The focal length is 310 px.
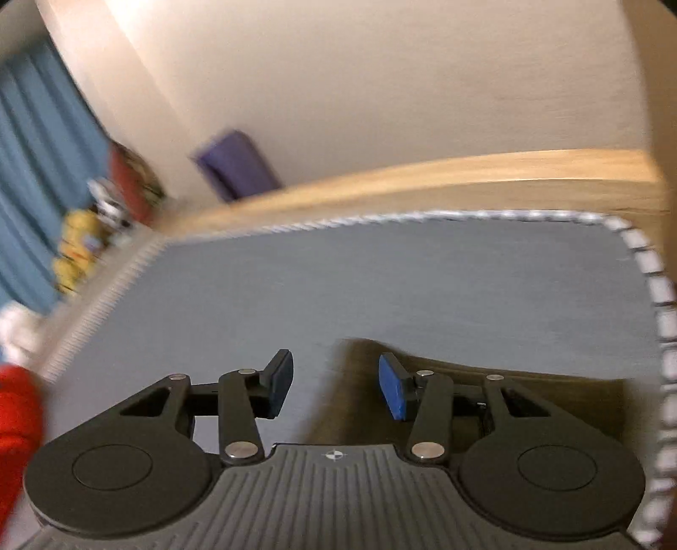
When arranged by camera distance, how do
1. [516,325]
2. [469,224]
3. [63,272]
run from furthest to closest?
[63,272] → [469,224] → [516,325]

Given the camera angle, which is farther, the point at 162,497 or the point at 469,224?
the point at 469,224

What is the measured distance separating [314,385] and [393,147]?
66.7cm

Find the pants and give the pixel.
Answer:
(531, 385)

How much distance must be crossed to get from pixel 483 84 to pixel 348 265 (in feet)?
1.652

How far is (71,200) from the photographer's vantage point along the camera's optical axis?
1302 mm

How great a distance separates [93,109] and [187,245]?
2.634 ft

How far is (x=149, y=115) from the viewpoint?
1056 millimetres

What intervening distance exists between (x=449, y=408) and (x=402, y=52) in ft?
2.384

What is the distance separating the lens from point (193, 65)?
2.695ft

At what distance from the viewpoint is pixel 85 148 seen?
4.292ft

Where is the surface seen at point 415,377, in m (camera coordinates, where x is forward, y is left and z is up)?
(0.100, -0.026, -0.030)

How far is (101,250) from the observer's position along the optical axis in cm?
112.6

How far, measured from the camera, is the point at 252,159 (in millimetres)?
1035

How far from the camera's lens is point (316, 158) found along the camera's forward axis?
90.1 centimetres

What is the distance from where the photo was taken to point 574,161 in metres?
0.245

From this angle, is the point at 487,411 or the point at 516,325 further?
the point at 516,325

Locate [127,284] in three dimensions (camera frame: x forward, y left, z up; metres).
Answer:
(1.100, 0.850, 0.010)
